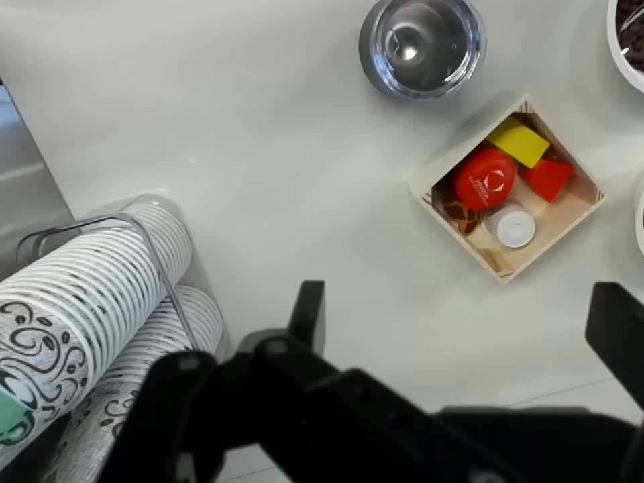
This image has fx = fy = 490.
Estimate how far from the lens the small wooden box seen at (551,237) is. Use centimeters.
It's roughly 46.3 cm from the lens.
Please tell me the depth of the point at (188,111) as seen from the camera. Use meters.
Somewhere near 0.484 m.
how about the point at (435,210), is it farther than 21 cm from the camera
yes
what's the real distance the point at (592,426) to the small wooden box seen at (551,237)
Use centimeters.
~41.5 cm
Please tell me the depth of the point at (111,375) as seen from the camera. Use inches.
It's 15.4 in away.
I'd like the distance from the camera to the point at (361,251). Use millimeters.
Its depth is about 531 mm.
